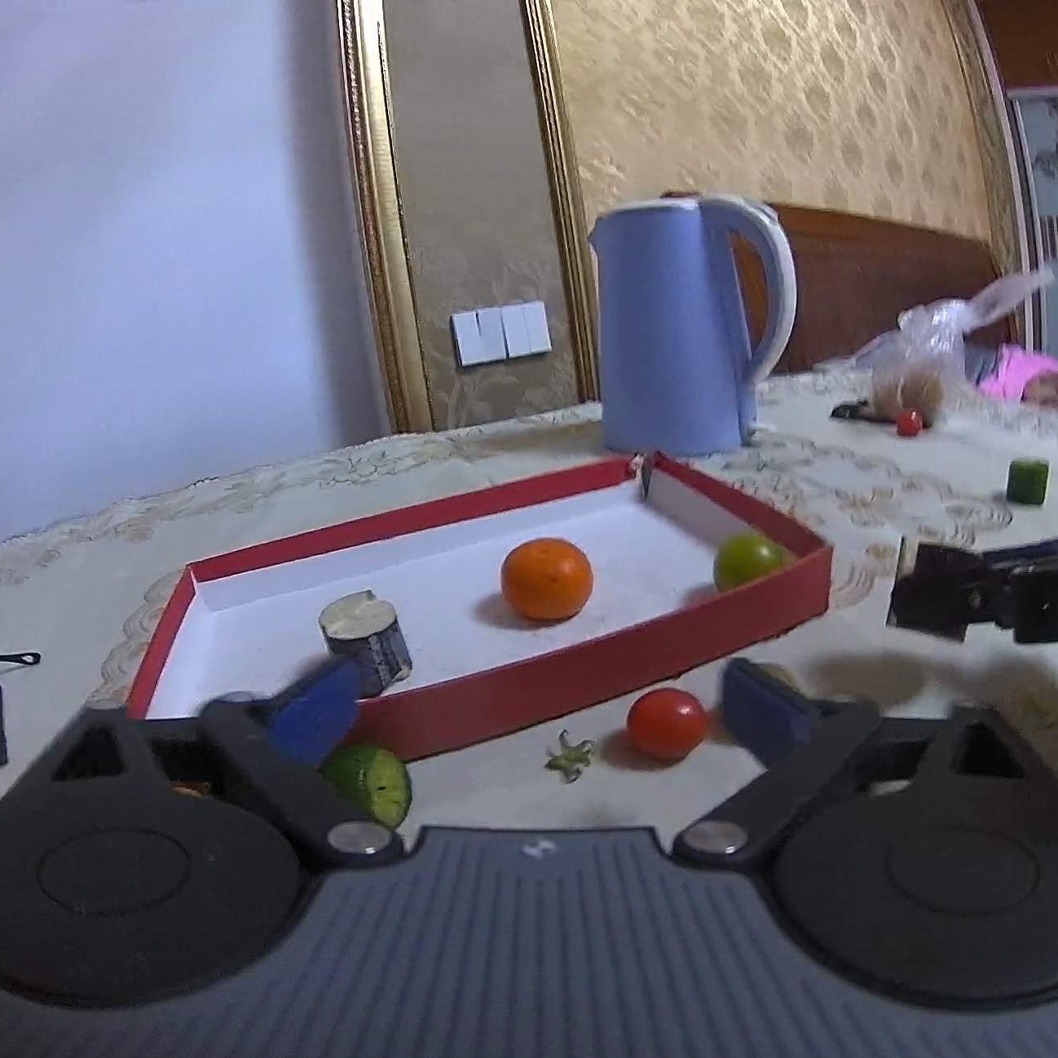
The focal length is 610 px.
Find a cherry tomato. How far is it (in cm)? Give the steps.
Position in the image: (667, 724)
Endpoints: (633, 752), (697, 698)
Size in the image = √((697 − 633)² + (752 − 698)²) = 84 px
True size ≈ 2.9 cm
Depth = focal length × true size ÷ size in the image = 610 × 2.9 ÷ 84 = 21.1 cm
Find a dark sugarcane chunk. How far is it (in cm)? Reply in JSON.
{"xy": [365, 642], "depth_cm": 24.1}
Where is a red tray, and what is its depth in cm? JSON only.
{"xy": [606, 653], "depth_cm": 21.9}
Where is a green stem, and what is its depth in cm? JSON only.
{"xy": [570, 755], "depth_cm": 20.2}
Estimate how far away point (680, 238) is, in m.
0.476
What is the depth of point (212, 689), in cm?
26.0
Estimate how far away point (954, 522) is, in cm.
33.0
